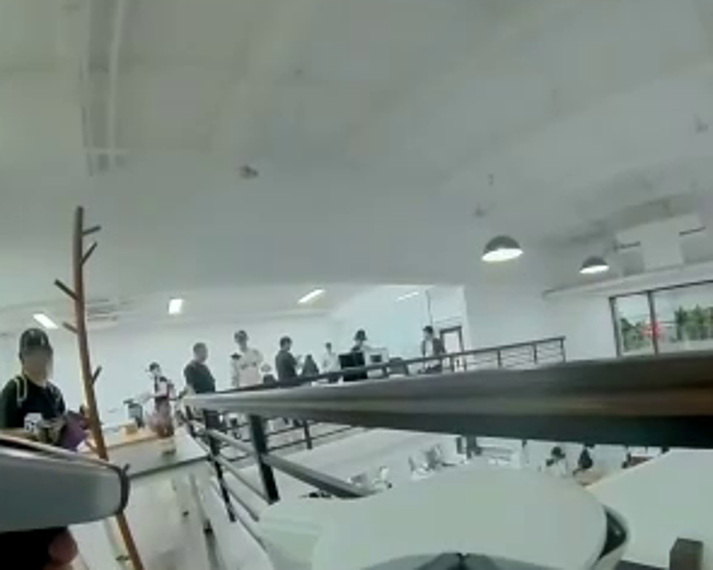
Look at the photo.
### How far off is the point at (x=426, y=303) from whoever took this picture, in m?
6.112 meters

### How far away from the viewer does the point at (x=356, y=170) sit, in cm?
446.8 centimeters

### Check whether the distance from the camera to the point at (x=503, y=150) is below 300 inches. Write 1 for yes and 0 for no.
1

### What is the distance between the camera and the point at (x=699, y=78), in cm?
227.0 centimeters

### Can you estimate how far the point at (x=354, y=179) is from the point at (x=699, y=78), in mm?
3746 millimeters

